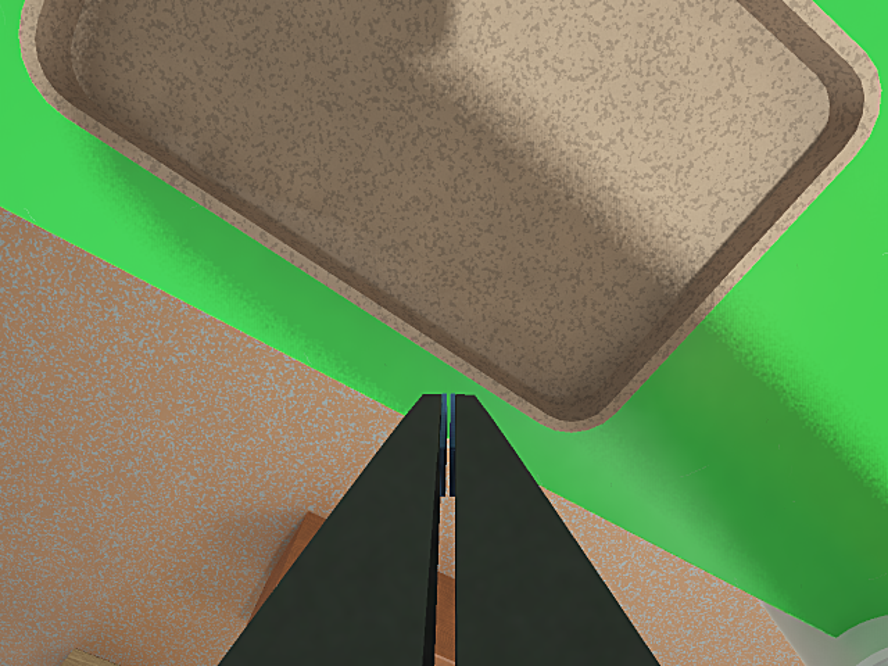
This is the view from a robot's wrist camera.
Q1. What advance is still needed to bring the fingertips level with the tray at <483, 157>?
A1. About 115 millimetres.

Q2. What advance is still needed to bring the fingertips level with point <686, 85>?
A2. About 117 millimetres.

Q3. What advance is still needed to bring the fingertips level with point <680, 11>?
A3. About 118 millimetres.

